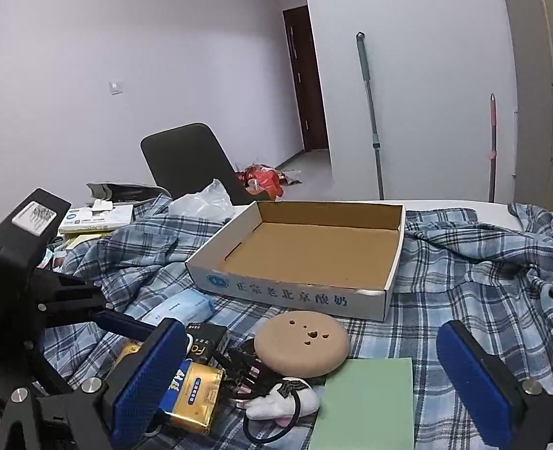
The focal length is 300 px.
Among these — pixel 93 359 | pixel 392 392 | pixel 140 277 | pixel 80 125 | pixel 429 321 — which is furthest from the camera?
pixel 80 125

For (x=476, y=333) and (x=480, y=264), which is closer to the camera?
(x=476, y=333)

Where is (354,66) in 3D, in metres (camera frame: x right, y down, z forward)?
(0.346, -0.751, 1.243)

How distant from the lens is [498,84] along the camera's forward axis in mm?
958

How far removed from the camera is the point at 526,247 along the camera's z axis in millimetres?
233

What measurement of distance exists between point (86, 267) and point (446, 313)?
47.6 centimetres

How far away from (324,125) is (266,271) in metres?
4.001

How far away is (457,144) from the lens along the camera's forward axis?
1.173m

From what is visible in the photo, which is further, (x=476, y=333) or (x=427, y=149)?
(x=427, y=149)

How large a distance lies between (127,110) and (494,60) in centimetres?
211.9

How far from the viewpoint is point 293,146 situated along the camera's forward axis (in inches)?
158.38

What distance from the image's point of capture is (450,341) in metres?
0.089

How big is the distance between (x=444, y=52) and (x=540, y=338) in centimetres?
131.2

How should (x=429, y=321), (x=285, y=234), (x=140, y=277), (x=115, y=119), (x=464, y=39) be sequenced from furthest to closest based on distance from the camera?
(x=115, y=119) > (x=464, y=39) > (x=285, y=234) > (x=140, y=277) > (x=429, y=321)

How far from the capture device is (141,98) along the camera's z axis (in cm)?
183.8

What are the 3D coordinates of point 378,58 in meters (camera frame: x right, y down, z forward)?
(0.447, -0.772, 1.174)

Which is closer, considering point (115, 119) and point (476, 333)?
point (476, 333)

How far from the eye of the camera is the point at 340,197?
5.142 feet

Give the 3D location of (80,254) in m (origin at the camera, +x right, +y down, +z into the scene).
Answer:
(-0.327, 0.046, 0.421)

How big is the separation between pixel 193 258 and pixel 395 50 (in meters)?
1.289

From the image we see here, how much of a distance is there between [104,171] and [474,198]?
82.11 inches

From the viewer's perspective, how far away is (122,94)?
1.686 meters

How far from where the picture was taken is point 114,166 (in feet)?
5.615
